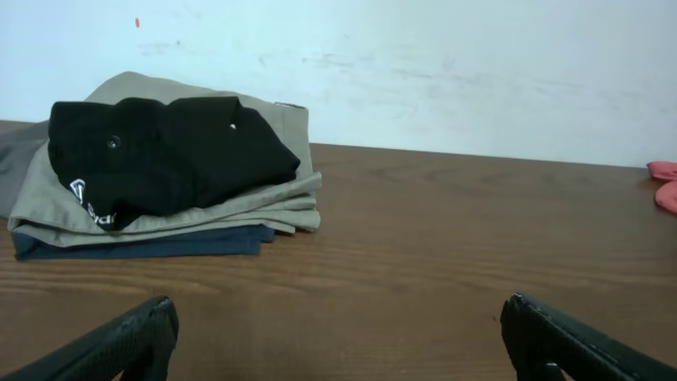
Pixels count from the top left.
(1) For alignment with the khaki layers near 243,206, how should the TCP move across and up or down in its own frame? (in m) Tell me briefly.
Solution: Move the gripper 0.098 m left and 0.094 m down.
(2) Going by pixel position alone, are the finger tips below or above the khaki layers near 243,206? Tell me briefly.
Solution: The finger tips appear below the khaki layers near 243,206 in the picture.
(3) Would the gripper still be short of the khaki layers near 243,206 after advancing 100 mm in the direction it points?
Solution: Yes.
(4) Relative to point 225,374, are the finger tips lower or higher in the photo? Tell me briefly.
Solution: In the photo, the finger tips appear higher than point 225,374.
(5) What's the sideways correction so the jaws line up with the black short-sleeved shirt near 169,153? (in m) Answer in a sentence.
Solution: Laterally, the black short-sleeved shirt near 169,153 lies away from the gripper tips by 0.172 m left.
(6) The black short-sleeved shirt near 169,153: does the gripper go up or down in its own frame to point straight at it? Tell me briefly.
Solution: Go down.
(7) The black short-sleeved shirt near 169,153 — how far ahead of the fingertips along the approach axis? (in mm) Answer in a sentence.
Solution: The gripper's remaining advance to be level with the black short-sleeved shirt near 169,153 is 253 mm.
